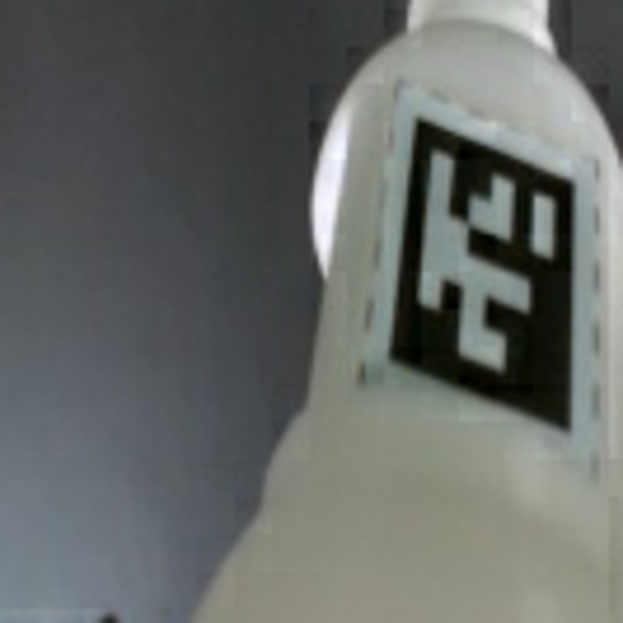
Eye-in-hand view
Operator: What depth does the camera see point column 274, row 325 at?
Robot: About 0.222 m
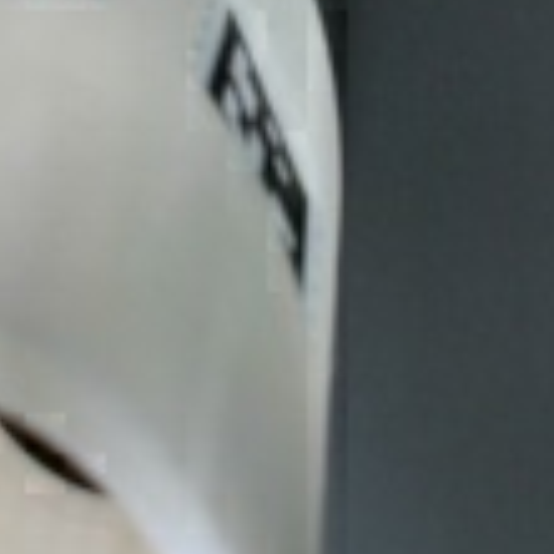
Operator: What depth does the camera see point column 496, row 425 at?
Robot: About 0.174 m
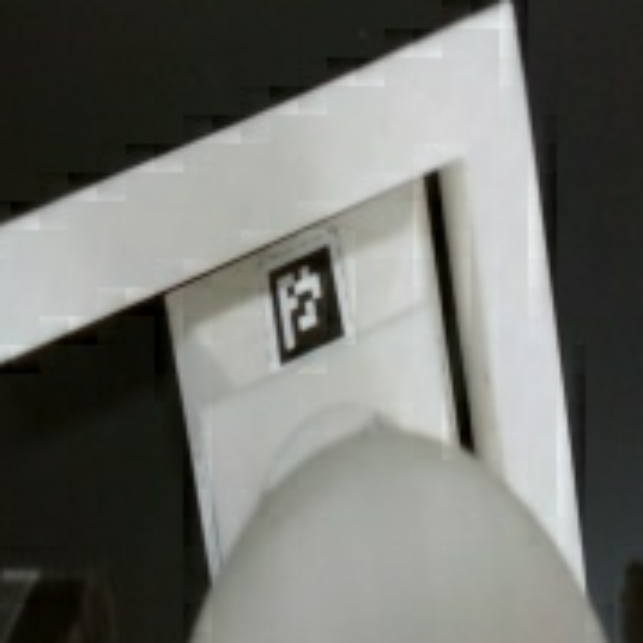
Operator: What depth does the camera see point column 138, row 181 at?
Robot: About 0.157 m
